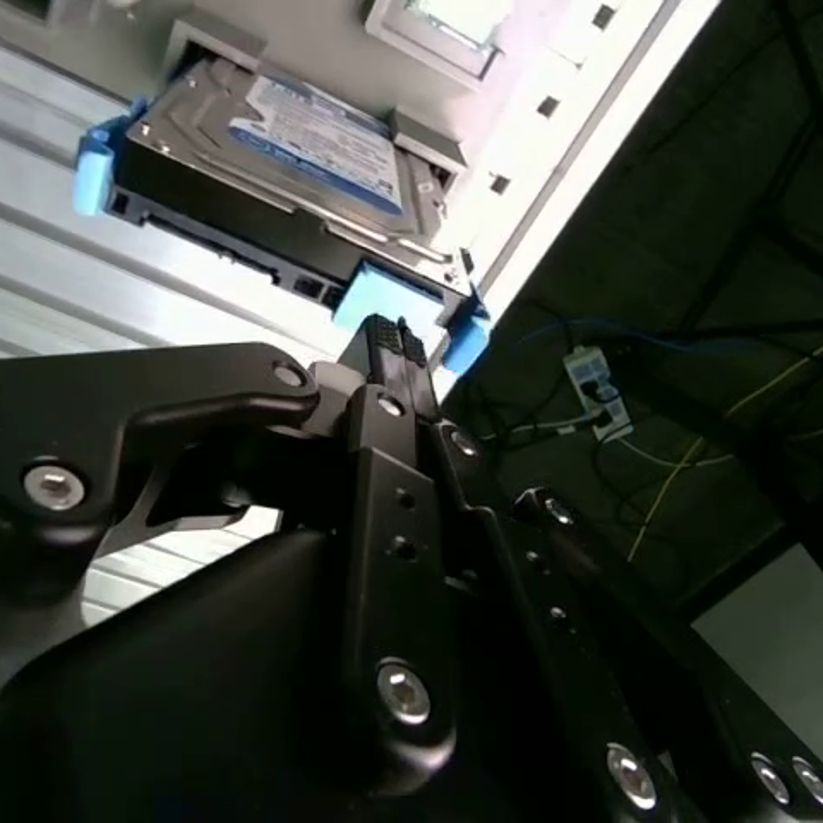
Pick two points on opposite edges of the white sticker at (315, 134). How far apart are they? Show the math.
True size ≈ 5.6 cm
Edge pixels: (249, 102), (396, 173)
Size in pixels = √((396 - 249)² + (173 - 102)²) = 163 px
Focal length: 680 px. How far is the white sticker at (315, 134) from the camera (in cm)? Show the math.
Distance from the camera = focal length · true size / size in pixels = 680 · 5.6 / 163 = 23.4 cm
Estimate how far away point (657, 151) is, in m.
1.10
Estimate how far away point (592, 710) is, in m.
0.07
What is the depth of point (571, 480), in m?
1.50
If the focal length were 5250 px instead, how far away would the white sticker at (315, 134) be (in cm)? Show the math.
Distance from the camera = focal length · true size / size in pixels = 5250 · 5.6 / 163 = 180.4 cm
